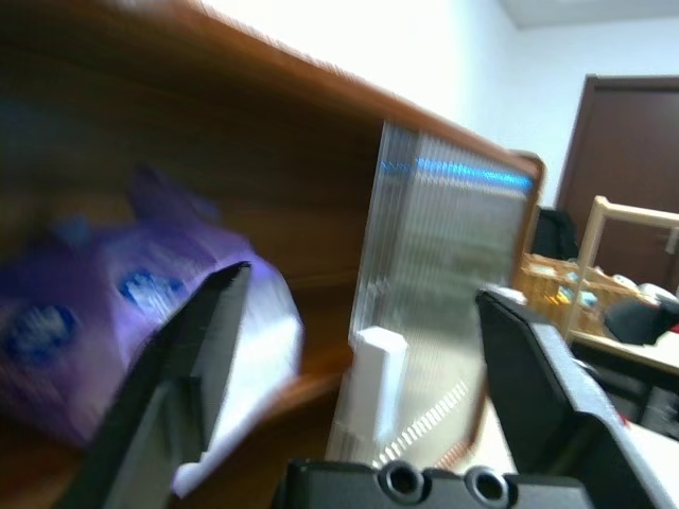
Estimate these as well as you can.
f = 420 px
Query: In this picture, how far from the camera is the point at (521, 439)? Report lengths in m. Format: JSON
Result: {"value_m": 0.09}
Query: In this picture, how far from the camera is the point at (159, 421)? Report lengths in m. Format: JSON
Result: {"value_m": 0.07}
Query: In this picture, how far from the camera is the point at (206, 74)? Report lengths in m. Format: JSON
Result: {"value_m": 0.20}
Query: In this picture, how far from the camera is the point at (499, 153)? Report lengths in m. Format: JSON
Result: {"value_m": 0.29}
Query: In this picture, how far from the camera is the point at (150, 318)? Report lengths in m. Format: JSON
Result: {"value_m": 0.14}
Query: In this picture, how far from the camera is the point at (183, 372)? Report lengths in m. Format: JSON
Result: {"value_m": 0.07}
